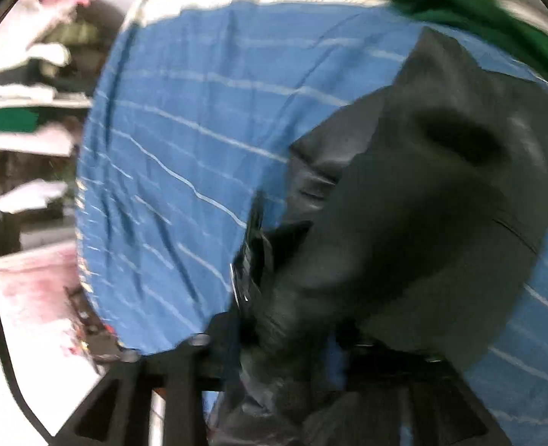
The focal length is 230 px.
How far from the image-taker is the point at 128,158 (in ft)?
0.98

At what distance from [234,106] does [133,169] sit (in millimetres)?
193

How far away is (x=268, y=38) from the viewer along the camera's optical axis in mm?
175

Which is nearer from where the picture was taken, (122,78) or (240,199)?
(240,199)

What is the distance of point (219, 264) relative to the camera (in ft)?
0.76

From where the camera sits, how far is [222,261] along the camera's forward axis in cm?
22.9

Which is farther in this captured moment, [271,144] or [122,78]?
[122,78]

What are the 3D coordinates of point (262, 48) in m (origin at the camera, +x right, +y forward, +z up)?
(-0.012, 0.178, 0.169)

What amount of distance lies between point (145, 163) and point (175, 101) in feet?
0.30

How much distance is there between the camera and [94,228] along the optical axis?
39.6 cm

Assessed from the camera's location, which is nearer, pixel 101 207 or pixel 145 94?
pixel 145 94

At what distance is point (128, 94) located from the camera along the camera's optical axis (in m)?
0.30

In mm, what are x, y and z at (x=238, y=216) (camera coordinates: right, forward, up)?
(-34, 218, 6)

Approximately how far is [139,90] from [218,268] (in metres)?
0.30

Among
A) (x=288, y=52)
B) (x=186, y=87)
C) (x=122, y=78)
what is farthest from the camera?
(x=122, y=78)

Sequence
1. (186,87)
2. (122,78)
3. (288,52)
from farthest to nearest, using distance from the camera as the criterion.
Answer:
(122,78)
(186,87)
(288,52)

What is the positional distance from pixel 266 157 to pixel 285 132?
2.8 centimetres

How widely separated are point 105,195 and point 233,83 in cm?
32.7

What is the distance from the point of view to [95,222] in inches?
15.49

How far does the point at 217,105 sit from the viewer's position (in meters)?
0.21

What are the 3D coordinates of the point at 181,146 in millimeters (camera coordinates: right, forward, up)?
(-103, 235, 86)

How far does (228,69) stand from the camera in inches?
7.77

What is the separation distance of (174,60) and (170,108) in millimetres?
79
